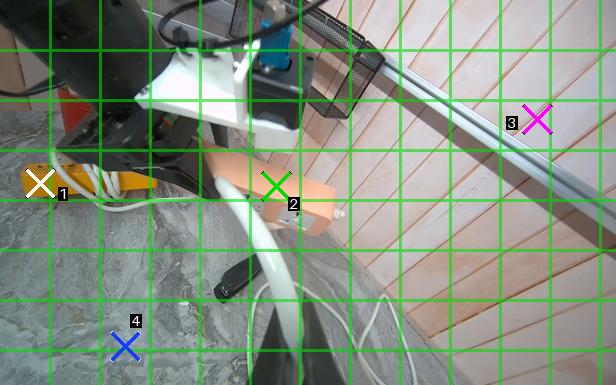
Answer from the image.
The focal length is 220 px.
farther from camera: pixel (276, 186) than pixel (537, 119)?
No

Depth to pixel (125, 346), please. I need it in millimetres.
265 mm

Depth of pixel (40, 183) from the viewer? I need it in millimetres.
300 mm

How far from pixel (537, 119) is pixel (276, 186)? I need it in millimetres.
464 mm

